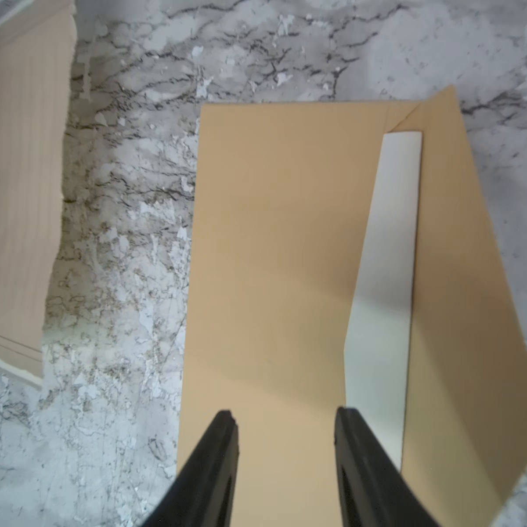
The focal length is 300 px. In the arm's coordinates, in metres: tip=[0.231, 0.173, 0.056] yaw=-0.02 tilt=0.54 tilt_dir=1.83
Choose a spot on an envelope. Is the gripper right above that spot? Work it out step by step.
Envelope: pixel (276, 251)
Where the gripper would land: (296, 382)
Offset right in the picture ≈ -0.009 m
Offset up in the picture ≈ 0.057 m
Picture right, in the arm's axes = (cos(yaw), sin(yaw)) = (cos(-0.02), sin(-0.02)) = (1.000, -0.020)
Picture up, in the arm's axes = (-sin(yaw), cos(yaw)) = (0.020, 1.000)
Move = offset right × picture right + offset up × picture up = -0.009 × (1.000, -0.020) + 0.057 × (0.020, 1.000) = (-0.008, 0.057) m
Goal = tip + move = (0.231, 0.173) + (-0.008, 0.057) = (0.223, 0.230) m
Distance to move = √((-0.008)² + 0.057²) = 0.058 m
Lined up (within 0.02 m)? 0.058 ≥ 0.02, so no
